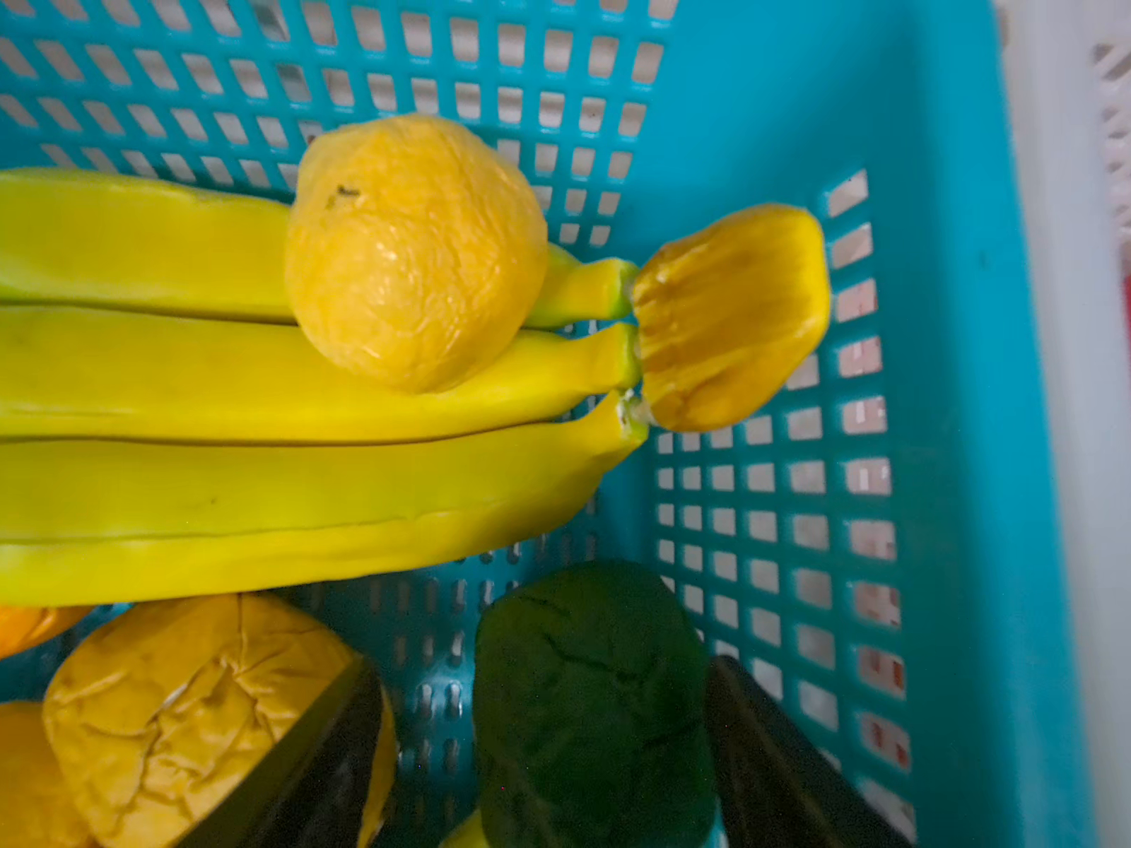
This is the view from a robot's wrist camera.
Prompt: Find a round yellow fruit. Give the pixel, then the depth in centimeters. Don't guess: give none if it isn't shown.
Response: (415,249), 8.3 cm

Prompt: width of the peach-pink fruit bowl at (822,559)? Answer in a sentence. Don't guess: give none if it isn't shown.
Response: none

